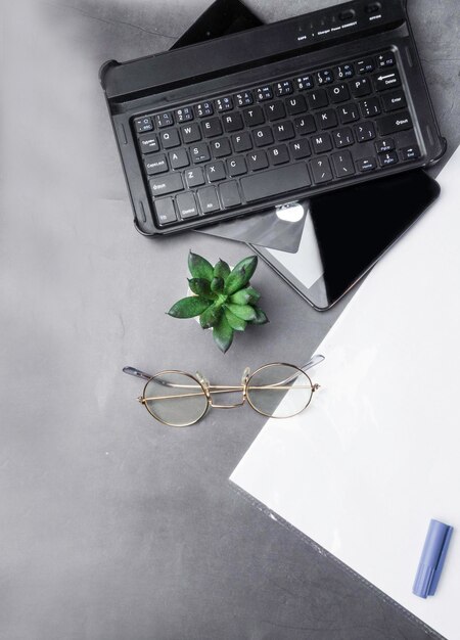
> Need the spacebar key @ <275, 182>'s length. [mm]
around 50 millimetres
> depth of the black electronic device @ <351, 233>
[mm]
around 742 millimetres
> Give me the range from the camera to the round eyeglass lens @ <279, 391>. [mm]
around 753 millimetres
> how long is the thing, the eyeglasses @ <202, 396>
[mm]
around 135 millimetres
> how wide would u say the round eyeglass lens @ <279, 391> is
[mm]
around 49 millimetres
